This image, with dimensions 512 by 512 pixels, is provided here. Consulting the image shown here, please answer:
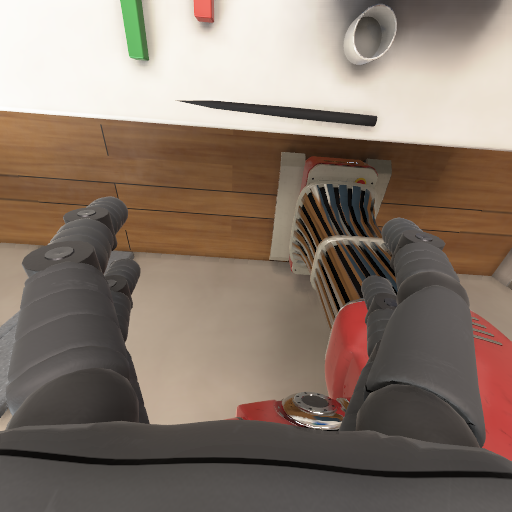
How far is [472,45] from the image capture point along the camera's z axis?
0.357 m

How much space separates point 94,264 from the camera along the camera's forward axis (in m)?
0.075

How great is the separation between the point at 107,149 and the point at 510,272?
2.228 meters

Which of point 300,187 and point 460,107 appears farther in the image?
point 300,187

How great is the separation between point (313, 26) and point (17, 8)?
0.424 metres

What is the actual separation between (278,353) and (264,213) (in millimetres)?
705

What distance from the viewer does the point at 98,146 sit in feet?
3.694

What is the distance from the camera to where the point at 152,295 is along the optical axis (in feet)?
3.675

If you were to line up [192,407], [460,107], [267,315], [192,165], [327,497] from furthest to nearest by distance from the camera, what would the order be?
[192,165], [267,315], [192,407], [460,107], [327,497]

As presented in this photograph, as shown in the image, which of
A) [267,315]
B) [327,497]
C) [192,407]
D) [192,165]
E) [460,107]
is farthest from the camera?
[192,165]

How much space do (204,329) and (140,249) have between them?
72.6 cm

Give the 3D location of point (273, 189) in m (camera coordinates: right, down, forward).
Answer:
(0.088, -0.335, 1.218)

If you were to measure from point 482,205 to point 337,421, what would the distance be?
59.05 inches

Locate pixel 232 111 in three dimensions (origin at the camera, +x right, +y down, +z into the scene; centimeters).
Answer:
(-4.0, -24.3, 40.7)

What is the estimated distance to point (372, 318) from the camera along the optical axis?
117 millimetres

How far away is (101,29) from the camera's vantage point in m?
0.355

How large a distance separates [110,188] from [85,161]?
152 mm

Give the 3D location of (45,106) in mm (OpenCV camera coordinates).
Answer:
(-355, -252, 408)

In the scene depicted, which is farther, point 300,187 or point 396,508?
point 300,187

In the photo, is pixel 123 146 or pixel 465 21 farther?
pixel 123 146

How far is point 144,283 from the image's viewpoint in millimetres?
1188

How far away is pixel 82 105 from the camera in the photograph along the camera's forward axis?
406mm

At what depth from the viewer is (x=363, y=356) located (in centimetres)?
39.7
